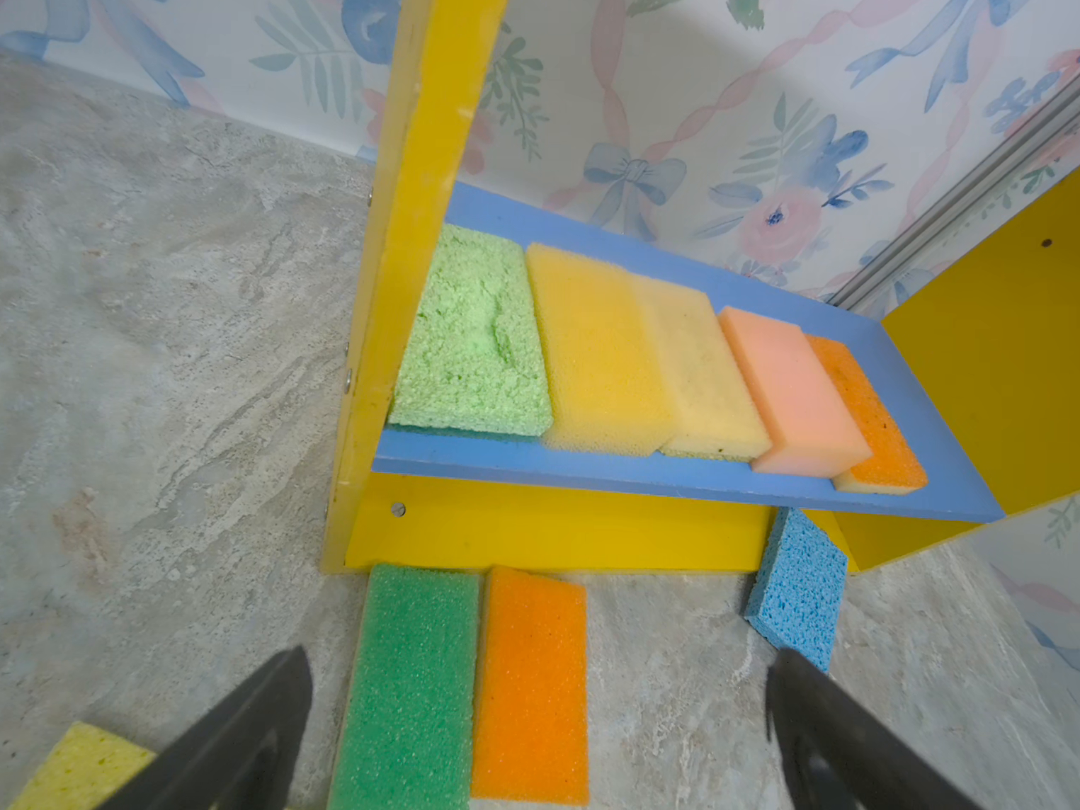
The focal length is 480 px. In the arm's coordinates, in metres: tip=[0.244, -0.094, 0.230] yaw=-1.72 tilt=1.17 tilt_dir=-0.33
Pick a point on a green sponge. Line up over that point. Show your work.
Green sponge: at (470, 377)
Spot straight below the gripper: (375, 757)
Error right in the image ≈ -0.005 m (measured parallel to the ground, though from here the point appears right of the landing spot)
Error up in the image ≈ 0.120 m
Image right, in the arm's axes = (cos(yaw), sin(yaw)) = (cos(-1.72), sin(-1.72)) = (-0.149, -0.989)
Image up, in the arm's axes = (-sin(yaw), cos(yaw)) = (0.989, -0.149)
Move = error right * image right + error up * image up = -0.005 * (-0.149, -0.989) + 0.120 * (0.989, -0.149) = (0.119, -0.013) m
New position = tip + move = (0.244, -0.094) + (0.119, -0.013) = (0.363, -0.107) m
Distance to move = sqrt(0.119^2 + (-0.013)^2) = 0.120 m
Already lined up (within 0.02 m)? 0.120 >= 0.02, so no
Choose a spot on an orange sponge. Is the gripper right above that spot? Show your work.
Orange sponge: at (531, 764)
Spot straight below the gripper: (375, 757)
Error right in the image ≈ 0.085 m
Error up in the image ≈ -0.001 m
Image right, in the arm's axes = (cos(yaw), sin(yaw)) = (cos(-1.72), sin(-1.72)) = (-0.149, -0.989)
Image up, in the arm's axes = (-sin(yaw), cos(yaw)) = (0.989, -0.149)
Move = error right * image right + error up * image up = 0.085 * (-0.149, -0.989) + (-0.001) * (0.989, -0.149) = (-0.014, -0.084) m
New position = tip + move = (0.244, -0.094) + (-0.014, -0.084) = (0.230, -0.178) m
Distance to move = sqrt((-0.014)^2 + (-0.084)^2) = 0.085 m
Lined up (within 0.02 m)? 0.085 >= 0.02, so no
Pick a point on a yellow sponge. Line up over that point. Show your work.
Yellow sponge: at (720, 430)
Spot straight below the gripper: (375, 757)
Error right in the image ≈ 0.133 m
Error up in the image ≈ 0.129 m
Image right, in the arm's axes = (cos(yaw), sin(yaw)) = (cos(-1.72), sin(-1.72)) = (-0.149, -0.989)
Image up, in the arm's axes = (-sin(yaw), cos(yaw)) = (0.989, -0.149)
Move = error right * image right + error up * image up = 0.133 * (-0.149, -0.989) + 0.129 * (0.989, -0.149) = (0.108, -0.151) m
New position = tip + move = (0.244, -0.094) + (0.108, -0.151) = (0.352, -0.245) m
Distance to move = sqrt(0.108^2 + (-0.151)^2) = 0.186 m
Already lined up (within 0.02 m)? 0.186 >= 0.02, so no
